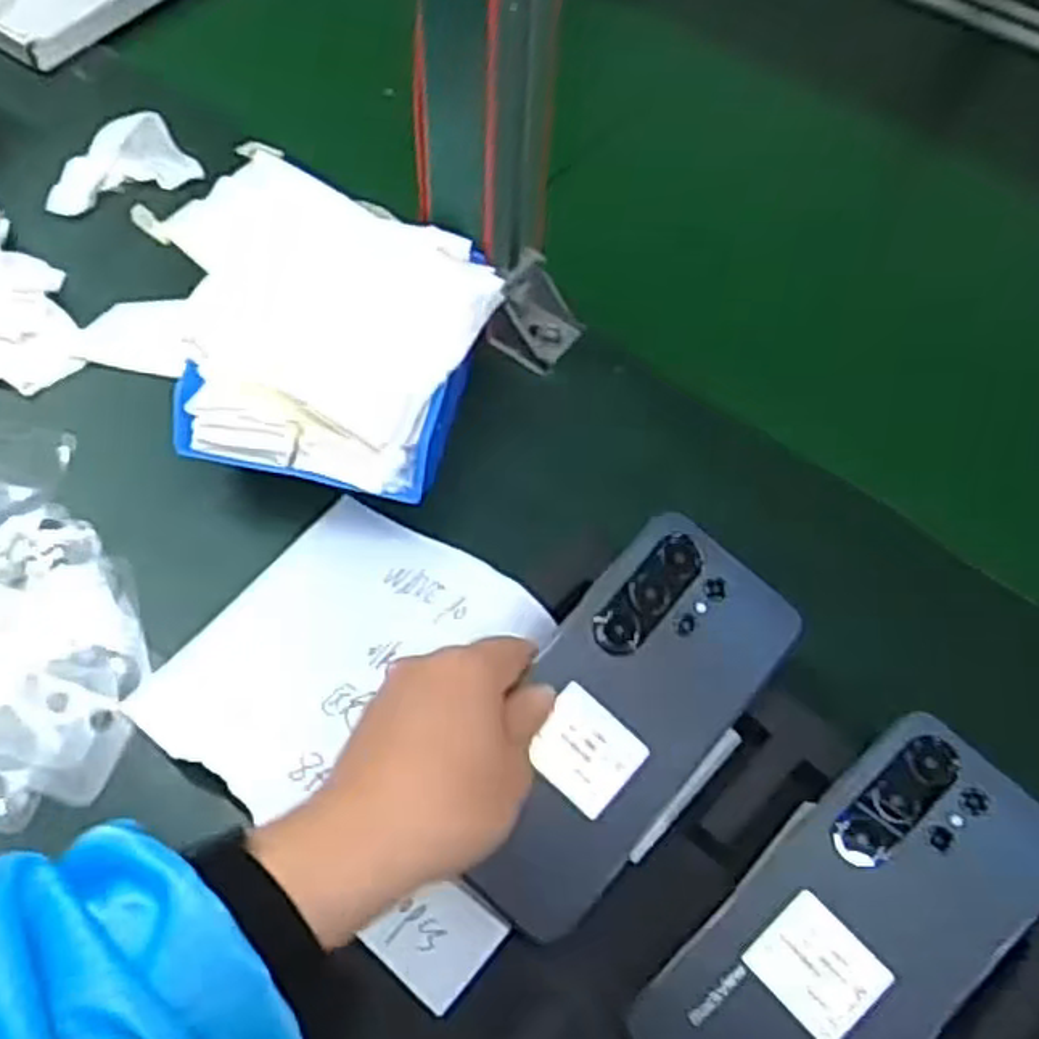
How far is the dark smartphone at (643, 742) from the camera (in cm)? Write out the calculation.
Edges: (734, 556), (481, 894)
Real size across the line of sight ≈ 17.0 cm
Size in pixels = √((734 - 481)² + (894 - 556)²) = 422 px
Focal length ≈ 1010 px
Distance = focal length × real size / size in pixels = 1010 × 17.0 / 422 = 40.7 cm
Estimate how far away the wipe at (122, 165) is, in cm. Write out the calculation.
Edges: (45, 210), (202, 165)
Real size across the line of sight ≈ 9.7 cm
Size in pixels = √((202 - 45)² + (210 - 165)²) = 163 px
Distance = focal length × real size / size in pixels = 1010 × 9.7 / 163 = 60.1 cm
